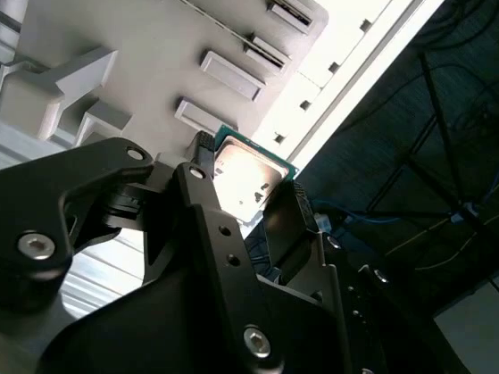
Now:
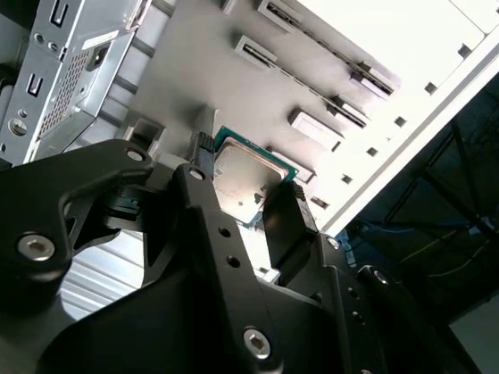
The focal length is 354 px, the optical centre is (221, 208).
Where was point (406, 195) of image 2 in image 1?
[390, 183]
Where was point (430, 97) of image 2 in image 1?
[365, 36]
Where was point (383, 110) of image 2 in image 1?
[310, 52]
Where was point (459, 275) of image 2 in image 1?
[447, 268]
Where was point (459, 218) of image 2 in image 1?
[445, 208]
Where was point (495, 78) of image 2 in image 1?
[481, 59]
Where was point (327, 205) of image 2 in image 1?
hidden
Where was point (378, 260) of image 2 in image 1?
[363, 252]
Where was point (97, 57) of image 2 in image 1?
out of view
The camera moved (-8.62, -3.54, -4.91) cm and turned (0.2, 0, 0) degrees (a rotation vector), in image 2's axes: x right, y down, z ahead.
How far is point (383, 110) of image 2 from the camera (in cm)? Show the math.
In image 1: (310, 52)
Lens distortion: small
Corrected for the turn = (310, 52) rotated by (-0.2, 0, 0) degrees = (310, 53)
Disparity in x = 310 - 383 = -73 px
Pixels from centre = 310 - 221 = 89 px
Depth = (focal length * move right - pixels from centre * move ahead) / disparity = (354 * (-8.62) - 89 * (-4.91)) / (-73) = (-3051.48 - (-436.99)) / (-73) = -2614.49 / (-73) = 35.8 cm
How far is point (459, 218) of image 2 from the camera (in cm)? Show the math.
In image 1: (445, 208)
Lens distortion: small
Corrected for the turn = (445, 208) rotated by (-0.2, 0, 0) degrees = (445, 209)
Disparity in x = 445 - 459 = -14 px
Pixels from centre = 445 - 221 = 224 px
Depth = (focal length * move right - pixels from centre * move ahead) / disparity = (354 * (-8.62) - 224 * (-4.91)) / (-14) = (-3051.48 - (-1099.84)) / (-14) = -1951.64 / (-14) = 139.4 cm
